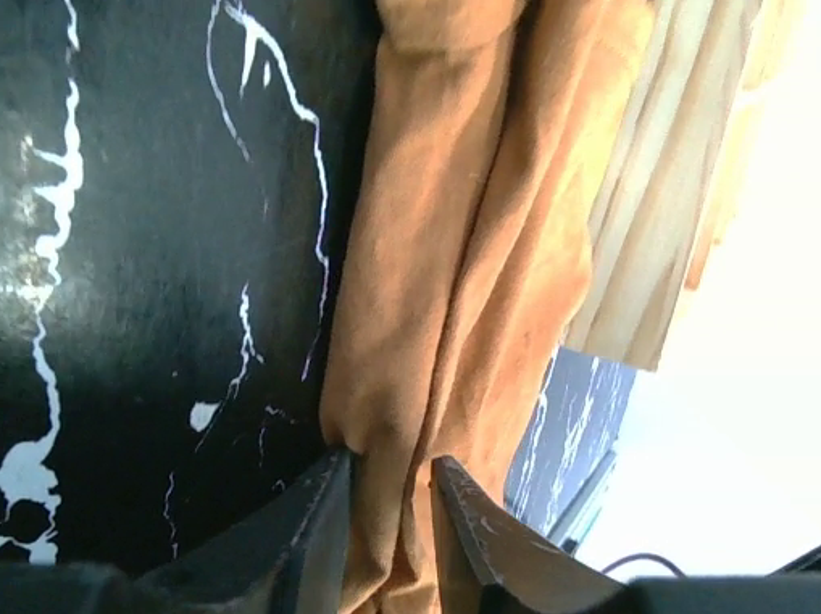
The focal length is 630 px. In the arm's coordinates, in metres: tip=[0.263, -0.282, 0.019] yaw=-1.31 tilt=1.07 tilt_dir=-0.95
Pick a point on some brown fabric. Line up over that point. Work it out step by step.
Brown fabric: pixel (504, 91)
Where the gripper would land: (340, 452)
Offset right in the picture ≈ 0.023 m
Offset up in the picture ≈ 0.081 m
Picture right, in the arm's axes = (cos(yaw), sin(yaw)) = (cos(-1.31), sin(-1.31)) = (0.258, -0.966)
Picture up, in the arm's axes = (-sin(yaw), cos(yaw)) = (0.966, 0.258)
Move = offset right * picture right + offset up * picture up = 0.023 * (0.258, -0.966) + 0.081 * (0.966, 0.258) = (0.084, -0.001) m
Target = tip + move = (0.263, -0.282) + (0.084, -0.001) = (0.347, -0.283) m
Distance to move = sqrt(0.084^2 + (-0.001)^2) = 0.084 m
Lined up before the move (within 0.02 m)? 0.084 >= 0.02, so no
